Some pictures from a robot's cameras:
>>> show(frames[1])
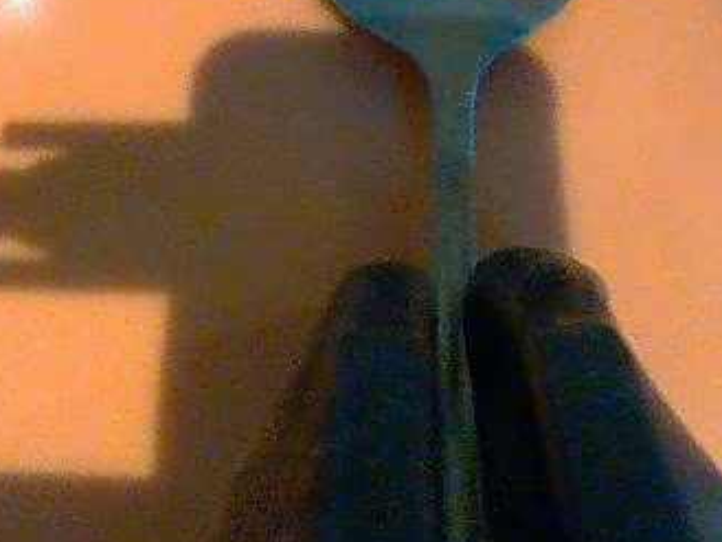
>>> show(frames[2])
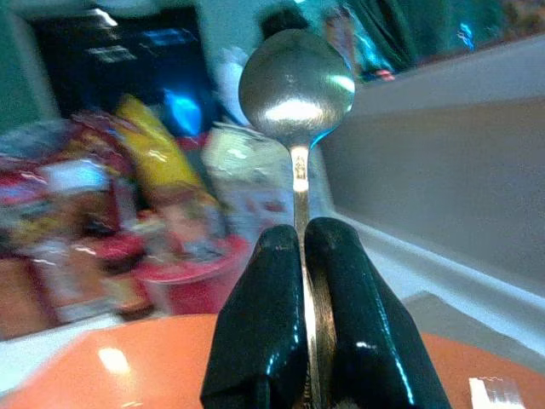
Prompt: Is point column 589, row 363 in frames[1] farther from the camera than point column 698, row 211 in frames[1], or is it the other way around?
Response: The more distant is point column 698, row 211 in frames[1].

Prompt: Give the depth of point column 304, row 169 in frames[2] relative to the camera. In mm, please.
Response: Roughly 119 mm.

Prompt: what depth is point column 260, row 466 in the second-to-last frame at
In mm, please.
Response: Point column 260, row 466 in the second-to-last frame sits about 73 mm away.

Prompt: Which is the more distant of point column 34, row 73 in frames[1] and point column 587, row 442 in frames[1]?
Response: Point column 34, row 73 in frames[1] is more distant.

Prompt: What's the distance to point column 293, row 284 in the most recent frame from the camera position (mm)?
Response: 67 mm.

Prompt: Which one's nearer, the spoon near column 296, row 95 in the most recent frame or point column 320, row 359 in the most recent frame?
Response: Should be point column 320, row 359 in the most recent frame.

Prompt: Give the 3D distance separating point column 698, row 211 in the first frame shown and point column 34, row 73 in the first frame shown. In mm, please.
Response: It's about 87 mm.

